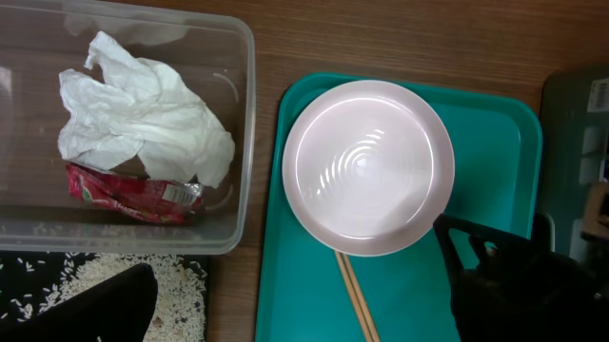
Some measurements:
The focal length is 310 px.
The gripper needs to line up with the plate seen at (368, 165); what side-to-side move does that take? Roughly is fine. Right 7 centimetres.
Is the red wrapper left or right of the robot hand? Left.
On which side, left or right, of the fingers is the thin wooden chopstick seen at (352, 284)? Right.
After going 10 centimetres forward, am I still short of the thin wooden chopstick seen at (352, 284)? Yes.
